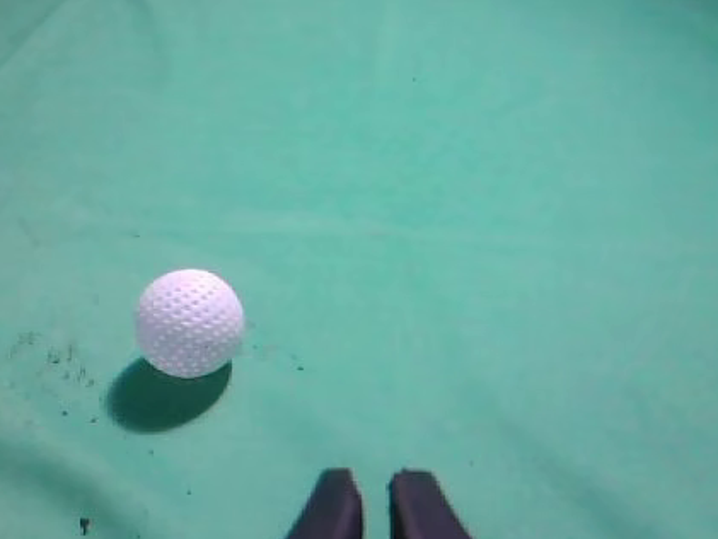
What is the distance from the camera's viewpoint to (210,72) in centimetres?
52.6

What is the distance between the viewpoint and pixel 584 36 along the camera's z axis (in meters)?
0.56

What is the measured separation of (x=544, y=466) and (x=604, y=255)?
12.8cm

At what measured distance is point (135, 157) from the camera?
448 millimetres

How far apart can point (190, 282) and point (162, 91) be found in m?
0.24

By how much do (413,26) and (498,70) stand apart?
87 millimetres

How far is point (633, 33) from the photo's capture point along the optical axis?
0.57 m

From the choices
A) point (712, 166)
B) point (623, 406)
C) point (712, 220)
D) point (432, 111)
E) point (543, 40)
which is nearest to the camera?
point (623, 406)

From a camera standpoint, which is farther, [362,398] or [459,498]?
[362,398]

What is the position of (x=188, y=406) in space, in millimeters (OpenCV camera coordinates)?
(-62, 50, 306)

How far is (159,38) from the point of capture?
571mm

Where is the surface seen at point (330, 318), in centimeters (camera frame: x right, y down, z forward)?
(-1.2, 2.0, 34.3)

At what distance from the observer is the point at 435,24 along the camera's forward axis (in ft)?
1.91

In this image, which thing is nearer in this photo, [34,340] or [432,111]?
[34,340]

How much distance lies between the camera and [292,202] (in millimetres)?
411

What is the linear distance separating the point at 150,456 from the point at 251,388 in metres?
0.04

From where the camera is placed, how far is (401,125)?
0.47 m
